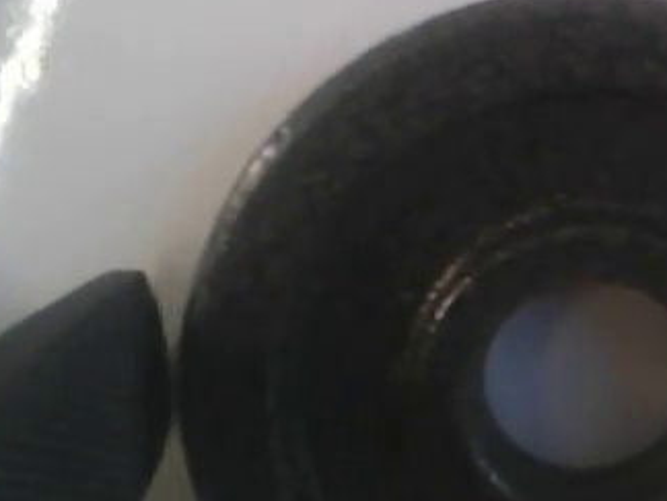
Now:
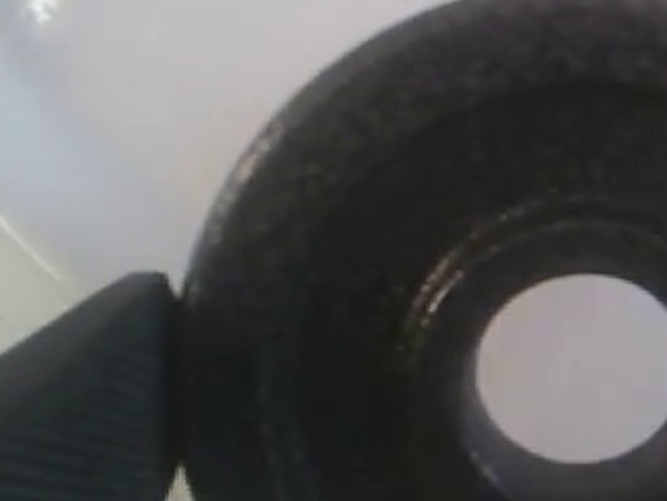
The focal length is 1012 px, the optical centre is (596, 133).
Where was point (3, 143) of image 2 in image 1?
out of view
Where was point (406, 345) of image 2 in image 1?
moved
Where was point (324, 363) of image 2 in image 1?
moved
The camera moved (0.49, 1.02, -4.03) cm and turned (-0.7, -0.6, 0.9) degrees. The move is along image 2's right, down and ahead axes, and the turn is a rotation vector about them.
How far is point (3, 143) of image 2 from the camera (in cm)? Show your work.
Same point in image 1: out of view, so can't triangulate
Depth ≈ 17.4 cm
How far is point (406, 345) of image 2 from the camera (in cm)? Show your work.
Same point in image 1: it moved, so can't triangulate
Depth ≈ 9.6 cm
